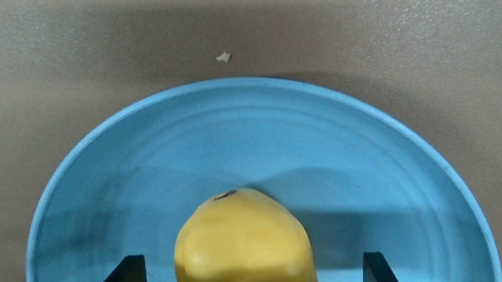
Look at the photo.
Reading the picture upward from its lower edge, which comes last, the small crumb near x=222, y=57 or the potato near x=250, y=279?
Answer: The small crumb
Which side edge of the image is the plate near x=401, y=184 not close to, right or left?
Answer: Left
